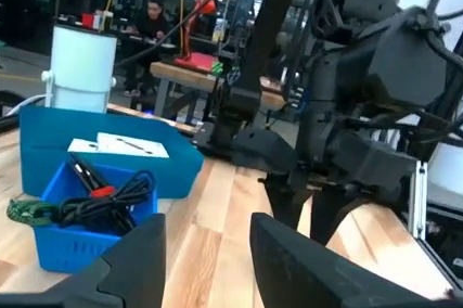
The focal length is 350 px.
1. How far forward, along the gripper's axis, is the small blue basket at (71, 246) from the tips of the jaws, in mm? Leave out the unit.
169
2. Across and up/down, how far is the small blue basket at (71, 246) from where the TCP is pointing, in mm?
107 to the left; 114 down
